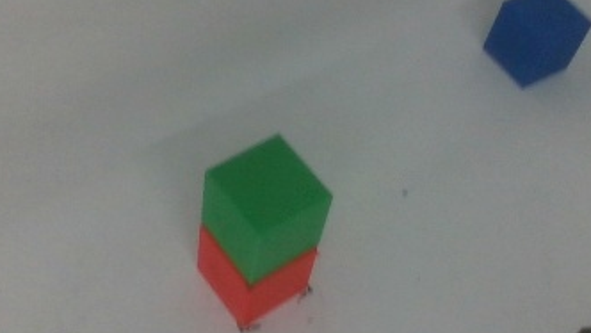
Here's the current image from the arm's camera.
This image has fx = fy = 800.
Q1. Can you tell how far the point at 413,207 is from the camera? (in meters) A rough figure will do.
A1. 0.56 m

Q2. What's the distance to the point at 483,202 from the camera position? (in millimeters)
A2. 576 mm

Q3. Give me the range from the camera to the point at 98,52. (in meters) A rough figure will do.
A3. 0.62 m

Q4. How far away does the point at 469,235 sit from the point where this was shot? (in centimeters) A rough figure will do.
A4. 56 cm

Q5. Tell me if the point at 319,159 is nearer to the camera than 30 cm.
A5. no

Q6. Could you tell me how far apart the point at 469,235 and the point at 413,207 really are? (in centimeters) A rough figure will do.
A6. 4 cm

